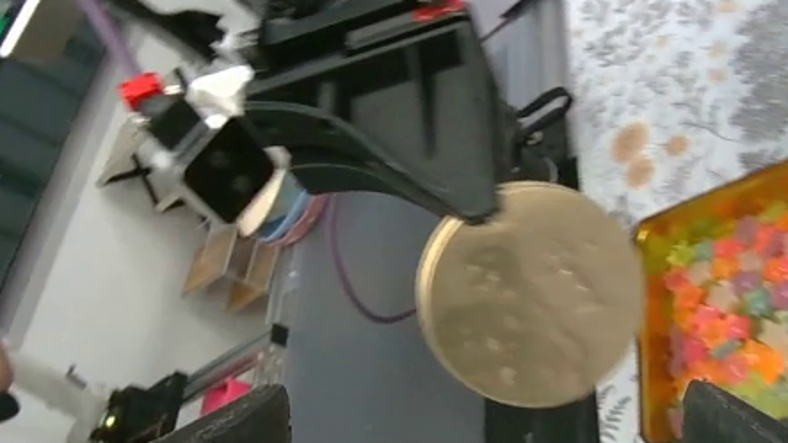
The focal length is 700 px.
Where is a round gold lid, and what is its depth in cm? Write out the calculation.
Position in the image: (530, 294)
Endpoints: (450, 372), (608, 215)
Apparent size = sqrt((608 - 450)^2 + (372 - 215)^2) = 223 px
Actual size ≈ 8.1 cm
Distance = focal length * actual size / apparent size = 700 * 8.1 / 223 = 25.4 cm
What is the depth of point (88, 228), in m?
2.26
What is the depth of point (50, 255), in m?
2.17
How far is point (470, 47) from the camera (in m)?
0.26
